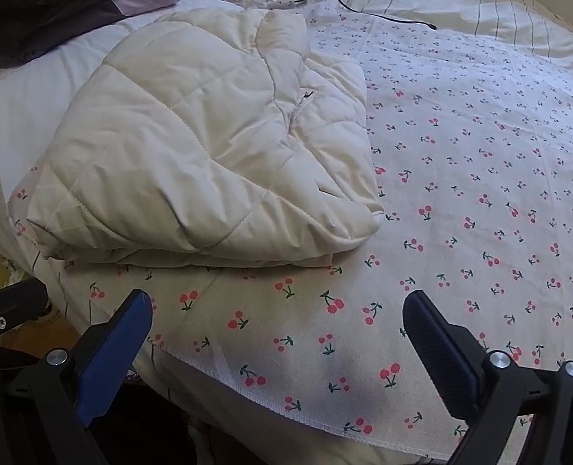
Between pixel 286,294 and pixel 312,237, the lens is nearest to pixel 312,237.
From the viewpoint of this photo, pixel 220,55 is 8.3 inches away.
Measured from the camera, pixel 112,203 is 6.3 inches away.
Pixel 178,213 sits 6.4 inches from the camera.
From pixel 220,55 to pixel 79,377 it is 9.1 inches.
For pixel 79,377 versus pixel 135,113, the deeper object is pixel 135,113.
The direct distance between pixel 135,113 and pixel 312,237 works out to 5.6 inches.
